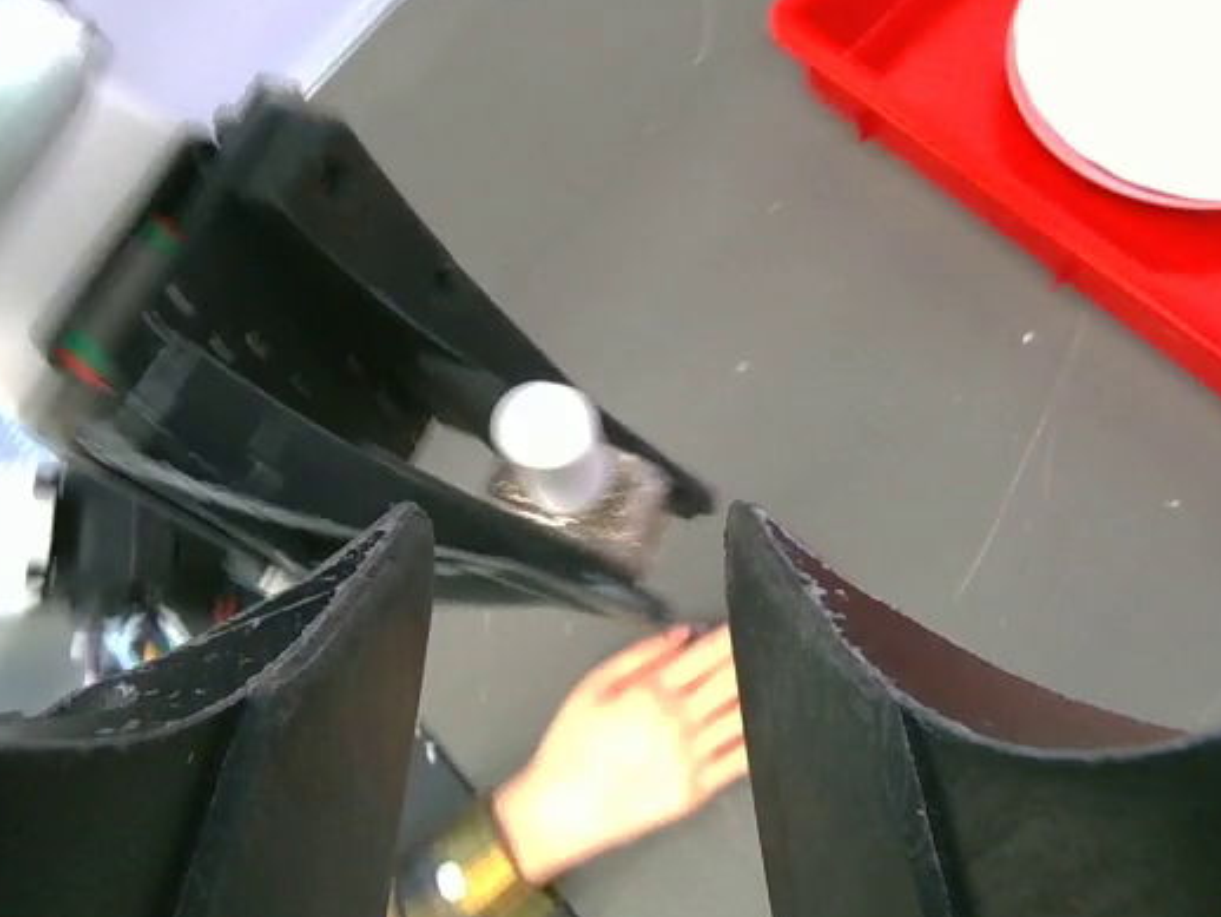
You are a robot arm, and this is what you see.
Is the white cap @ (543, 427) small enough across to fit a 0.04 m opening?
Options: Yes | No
Yes

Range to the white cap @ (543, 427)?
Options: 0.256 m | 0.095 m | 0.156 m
0.156 m

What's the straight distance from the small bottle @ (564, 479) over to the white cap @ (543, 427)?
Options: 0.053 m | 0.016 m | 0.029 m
0.016 m

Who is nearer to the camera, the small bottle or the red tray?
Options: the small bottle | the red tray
the small bottle

